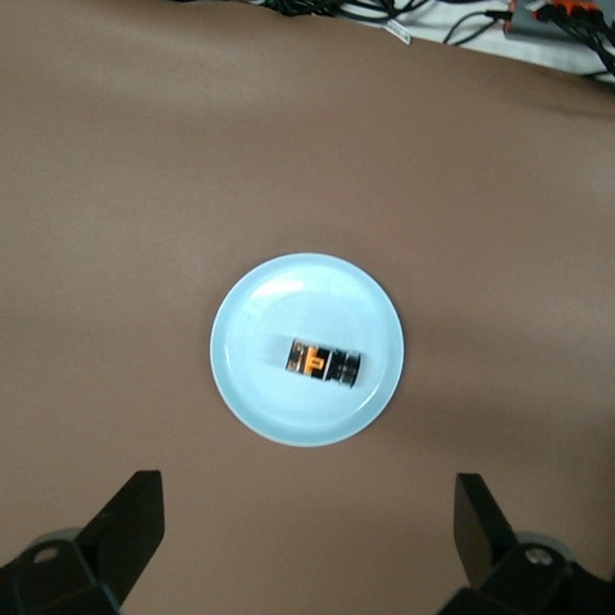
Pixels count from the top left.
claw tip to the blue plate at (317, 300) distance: 33.4cm
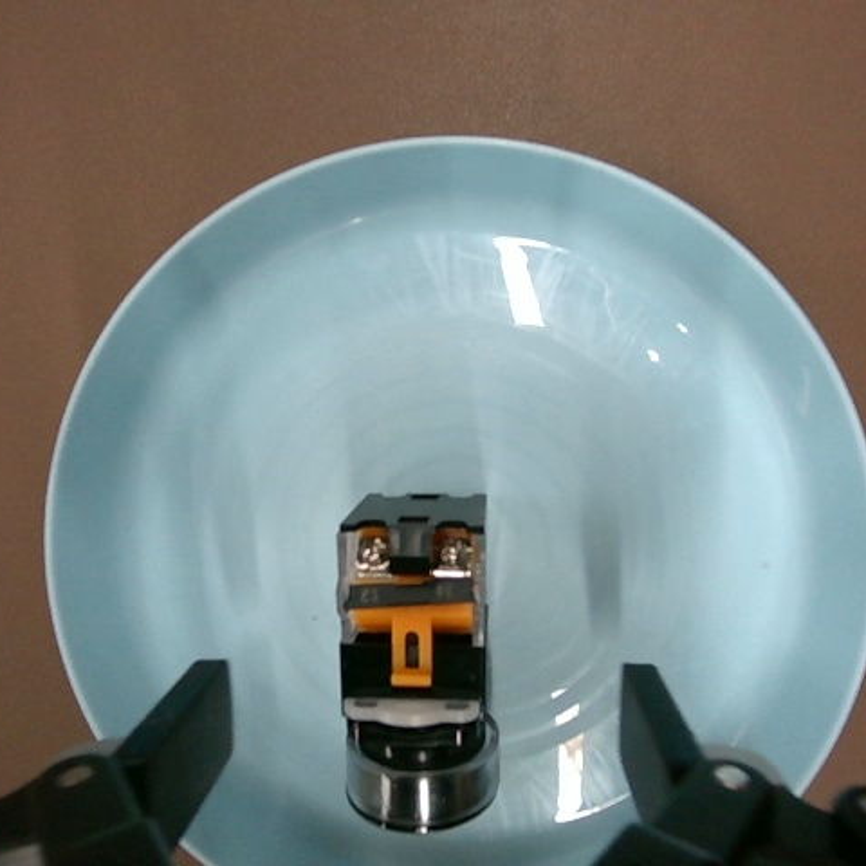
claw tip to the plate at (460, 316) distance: 9.2cm
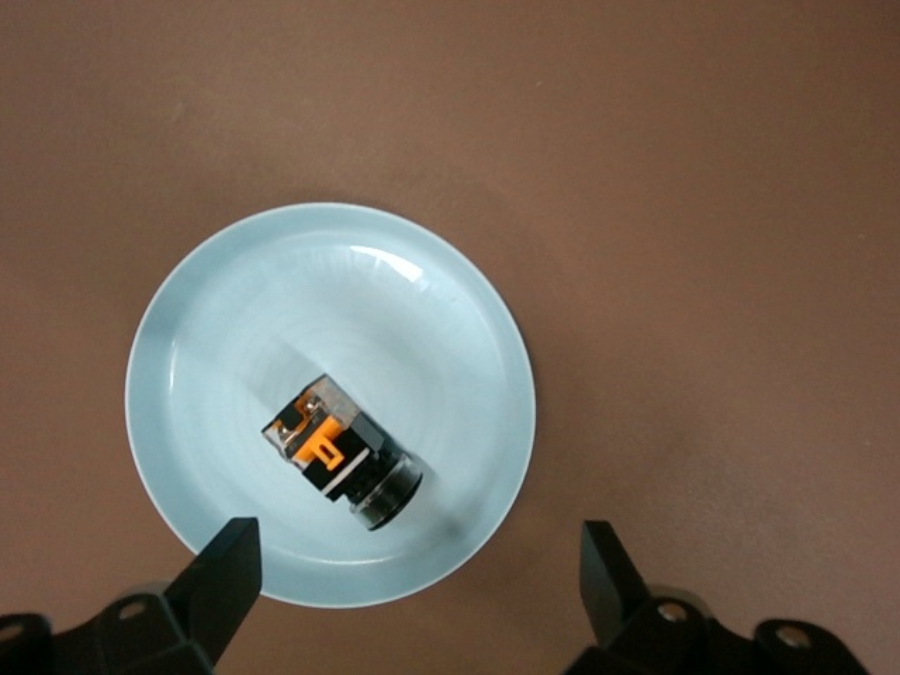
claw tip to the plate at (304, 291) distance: 13.8cm
